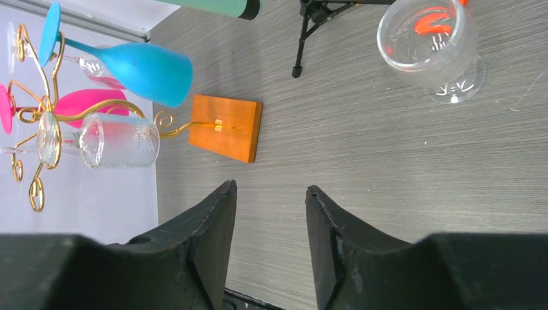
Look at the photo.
1. How much more forward travel do the fingers need to be level with the orange block at (231, 141)?
roughly 30.9 cm
2. The gripper needs to line up with the orange block at (231, 141); what side-to-side move does that take?
left by 9.0 cm
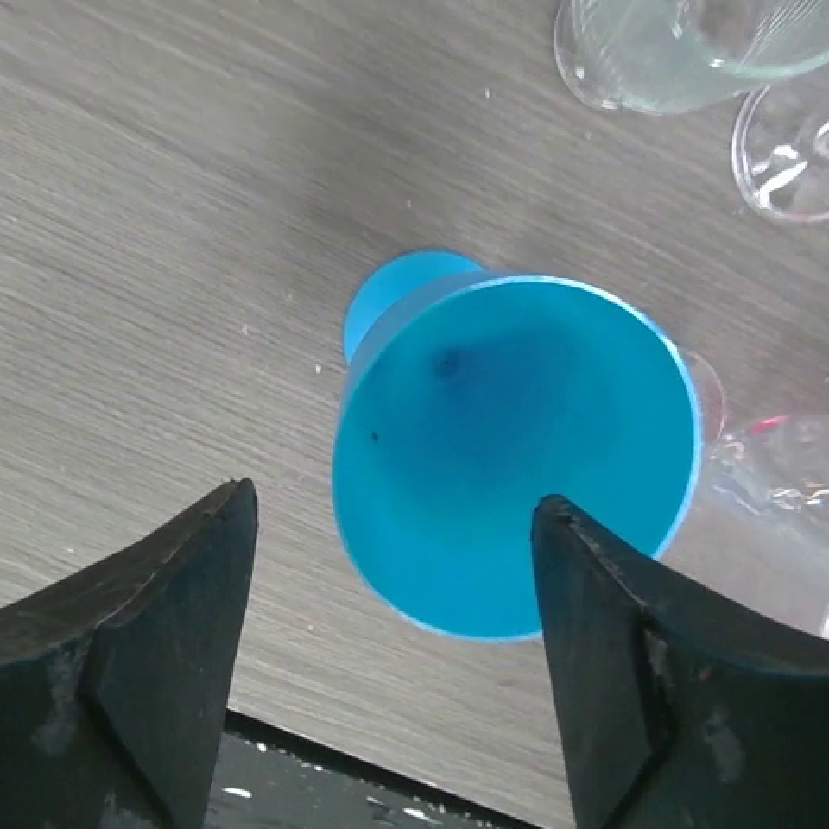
3. How much more forward travel do the fingers need to be level with the blue bowl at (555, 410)?
roughly 5.6 cm
4. The gripper needs to line up with the blue bowl; what side-to-side move does that take?
right by 4.6 cm
